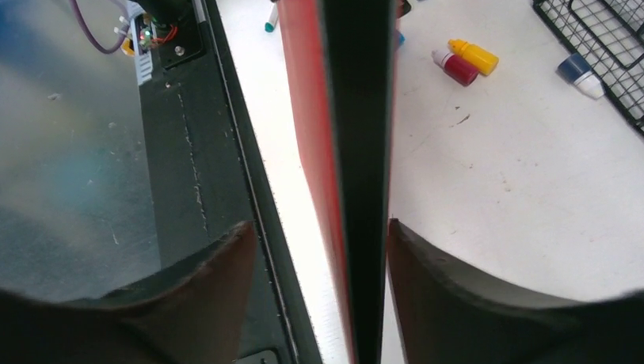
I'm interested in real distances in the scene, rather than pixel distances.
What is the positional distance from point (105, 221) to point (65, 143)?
0.17m

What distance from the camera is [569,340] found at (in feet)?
0.14

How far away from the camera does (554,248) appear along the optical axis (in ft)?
1.05

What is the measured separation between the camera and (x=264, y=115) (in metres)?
0.45

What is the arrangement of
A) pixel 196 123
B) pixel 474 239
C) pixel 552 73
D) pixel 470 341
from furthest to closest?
pixel 196 123
pixel 552 73
pixel 474 239
pixel 470 341

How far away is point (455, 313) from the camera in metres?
0.07

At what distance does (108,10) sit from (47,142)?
254 mm

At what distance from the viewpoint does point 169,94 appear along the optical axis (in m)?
0.49

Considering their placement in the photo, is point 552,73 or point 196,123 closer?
point 552,73

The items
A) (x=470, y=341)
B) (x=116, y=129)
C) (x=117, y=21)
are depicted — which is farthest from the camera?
(x=117, y=21)

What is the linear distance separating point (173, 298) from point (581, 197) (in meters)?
0.38

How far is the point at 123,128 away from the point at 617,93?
0.61 m

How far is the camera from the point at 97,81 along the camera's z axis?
1.790 ft

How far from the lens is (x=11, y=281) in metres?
0.46

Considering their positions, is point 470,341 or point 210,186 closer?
point 470,341

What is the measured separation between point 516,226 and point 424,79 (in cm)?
19.5

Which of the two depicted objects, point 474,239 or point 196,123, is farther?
point 196,123

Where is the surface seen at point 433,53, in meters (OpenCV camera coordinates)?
(0.134, -0.155, 0.412)

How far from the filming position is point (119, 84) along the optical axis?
531 mm

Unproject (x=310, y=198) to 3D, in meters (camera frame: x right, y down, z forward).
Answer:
(-0.013, 0.019, 0.394)

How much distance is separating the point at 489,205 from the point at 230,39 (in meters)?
0.41

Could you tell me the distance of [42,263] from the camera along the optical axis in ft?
1.50

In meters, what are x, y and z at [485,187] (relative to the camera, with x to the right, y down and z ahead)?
(0.170, 0.005, 0.353)
